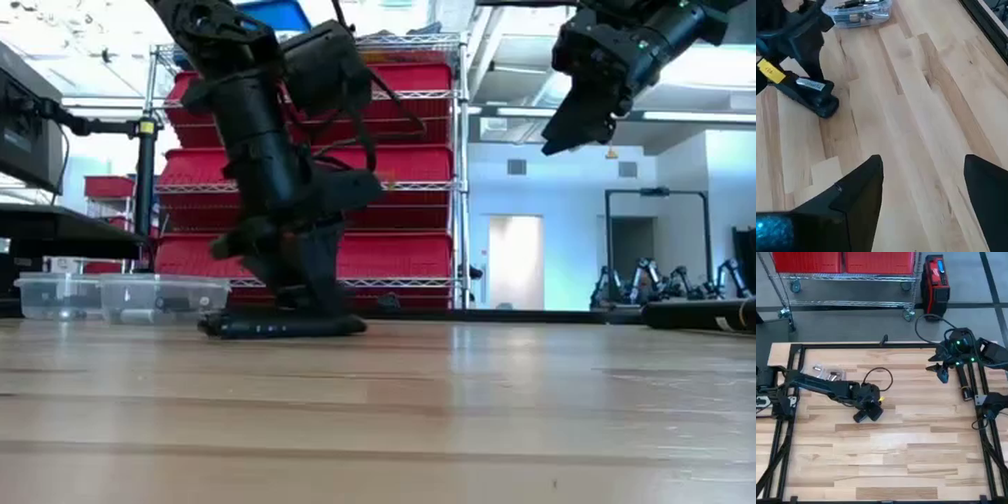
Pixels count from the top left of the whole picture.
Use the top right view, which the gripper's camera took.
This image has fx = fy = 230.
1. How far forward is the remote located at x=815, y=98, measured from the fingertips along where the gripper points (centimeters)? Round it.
approx. 26cm
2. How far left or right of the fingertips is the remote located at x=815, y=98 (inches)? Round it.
left by 6in
